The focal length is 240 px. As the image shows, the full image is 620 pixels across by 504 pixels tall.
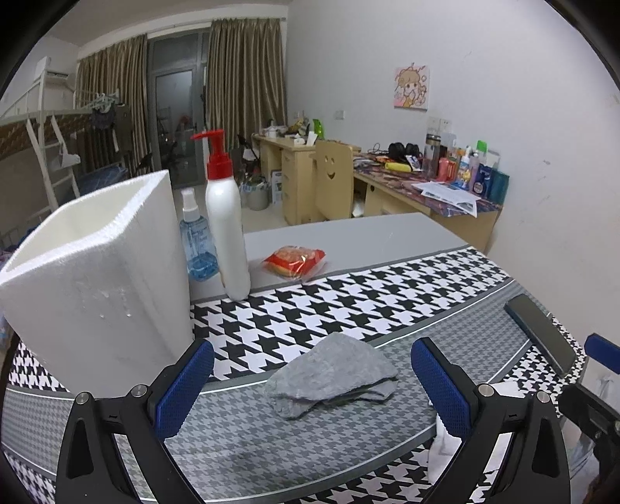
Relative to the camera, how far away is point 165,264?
0.18m

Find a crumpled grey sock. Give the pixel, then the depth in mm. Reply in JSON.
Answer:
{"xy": [333, 376], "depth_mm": 181}

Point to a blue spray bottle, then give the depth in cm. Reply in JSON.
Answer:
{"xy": [195, 240], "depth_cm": 29.4}

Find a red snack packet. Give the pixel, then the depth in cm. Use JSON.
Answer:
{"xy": [294, 261], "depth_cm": 32.4}

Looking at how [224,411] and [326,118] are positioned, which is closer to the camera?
[224,411]

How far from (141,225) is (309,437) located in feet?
0.67

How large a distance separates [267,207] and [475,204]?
214.8 cm

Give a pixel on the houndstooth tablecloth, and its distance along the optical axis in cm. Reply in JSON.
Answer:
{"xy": [348, 302], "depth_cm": 29.6}

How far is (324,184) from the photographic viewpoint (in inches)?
46.44

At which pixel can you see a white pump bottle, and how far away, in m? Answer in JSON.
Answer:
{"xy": [227, 232], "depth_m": 0.237}

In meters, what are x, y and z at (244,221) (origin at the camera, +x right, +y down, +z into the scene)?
(-0.655, -0.466, 2.221)

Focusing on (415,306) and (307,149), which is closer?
(415,306)

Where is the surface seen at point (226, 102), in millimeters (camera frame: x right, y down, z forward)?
(-1244, -2420, 2672)

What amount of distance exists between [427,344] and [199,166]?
3.94 meters

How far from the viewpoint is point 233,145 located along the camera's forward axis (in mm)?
3071

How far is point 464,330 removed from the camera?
25.4 centimetres

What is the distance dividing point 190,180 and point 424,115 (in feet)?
11.32

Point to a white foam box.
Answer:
[97, 279]

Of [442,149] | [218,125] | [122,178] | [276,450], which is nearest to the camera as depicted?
[276,450]

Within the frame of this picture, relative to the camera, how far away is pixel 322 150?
1100mm

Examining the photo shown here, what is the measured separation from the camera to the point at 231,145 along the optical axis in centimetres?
306.7

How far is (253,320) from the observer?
26.6 cm

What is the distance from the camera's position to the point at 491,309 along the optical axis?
11.14 inches
